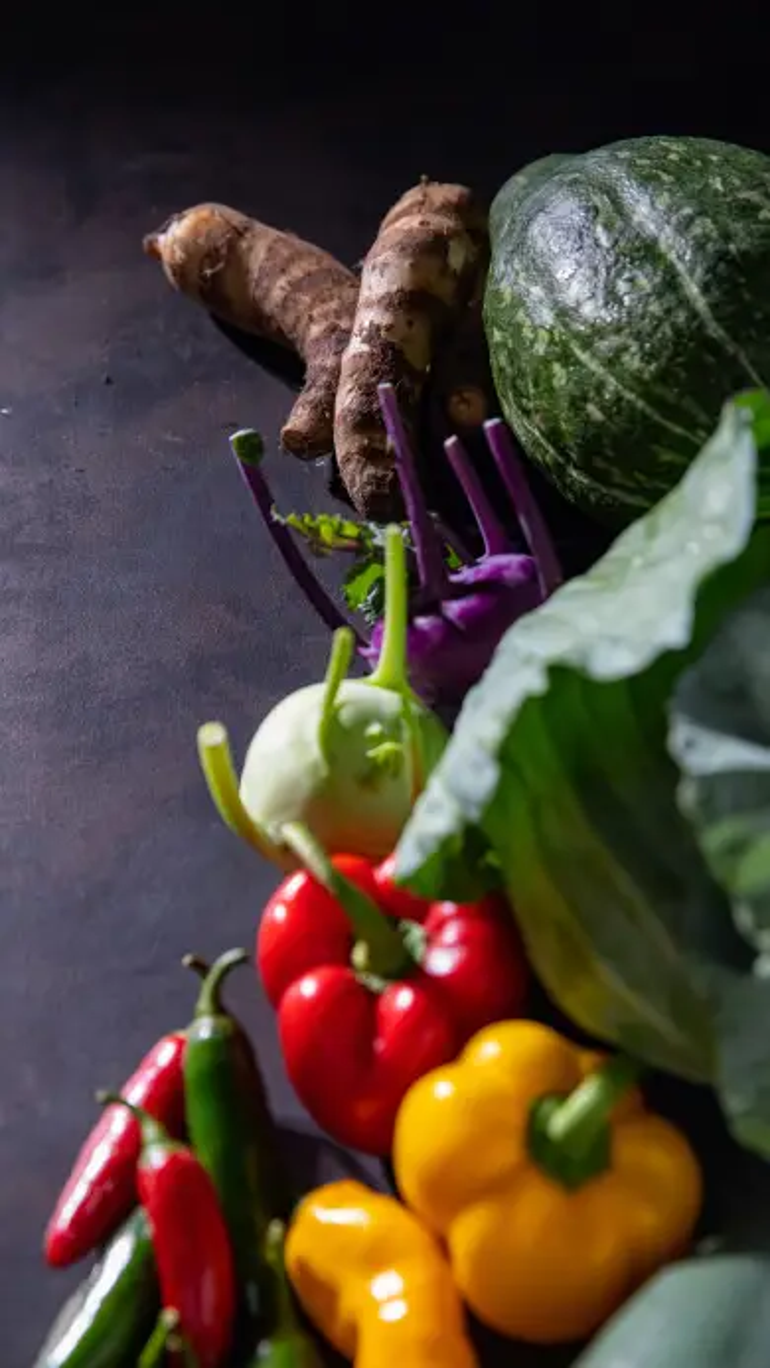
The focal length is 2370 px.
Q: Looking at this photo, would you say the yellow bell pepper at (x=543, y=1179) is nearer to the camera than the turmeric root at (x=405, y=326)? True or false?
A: true
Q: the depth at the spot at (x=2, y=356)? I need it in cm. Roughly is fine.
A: Approximately 96 centimetres.
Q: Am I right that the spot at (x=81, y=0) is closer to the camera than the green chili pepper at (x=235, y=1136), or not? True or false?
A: false
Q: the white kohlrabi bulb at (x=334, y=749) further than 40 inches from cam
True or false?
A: false
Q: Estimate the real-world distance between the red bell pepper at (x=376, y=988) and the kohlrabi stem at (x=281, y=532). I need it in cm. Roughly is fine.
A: Around 18 centimetres.
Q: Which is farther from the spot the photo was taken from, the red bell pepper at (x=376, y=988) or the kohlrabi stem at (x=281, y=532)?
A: The kohlrabi stem sits farther back.
